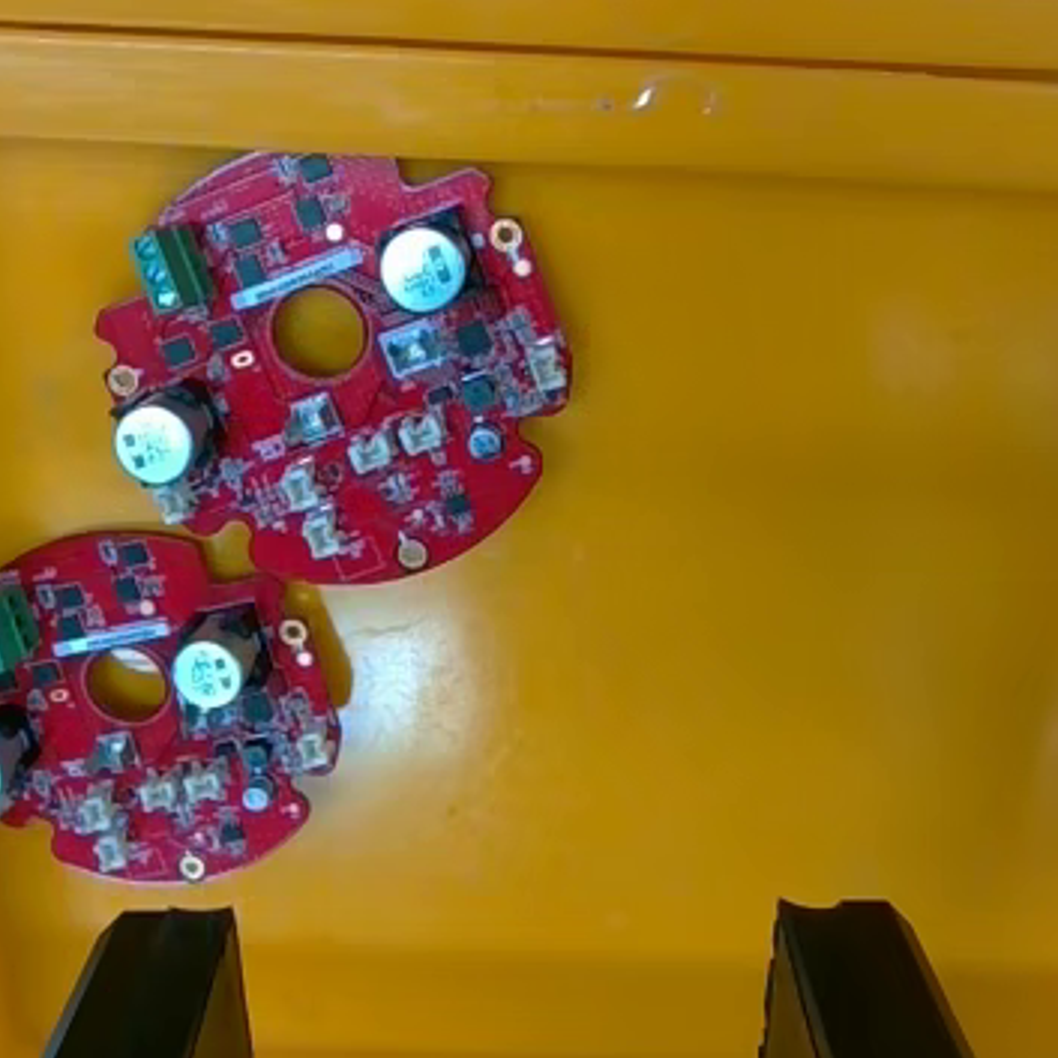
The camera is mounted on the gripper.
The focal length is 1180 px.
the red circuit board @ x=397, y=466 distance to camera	24.2 cm
